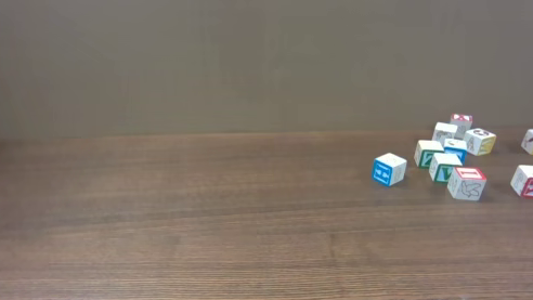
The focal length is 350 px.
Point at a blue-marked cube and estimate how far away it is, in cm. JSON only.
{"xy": [390, 164], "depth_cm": 45.6}
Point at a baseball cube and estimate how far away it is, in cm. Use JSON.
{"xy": [532, 183], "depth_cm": 42.6}
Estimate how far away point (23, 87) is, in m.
0.591
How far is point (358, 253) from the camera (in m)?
0.361
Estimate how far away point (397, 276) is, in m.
0.334
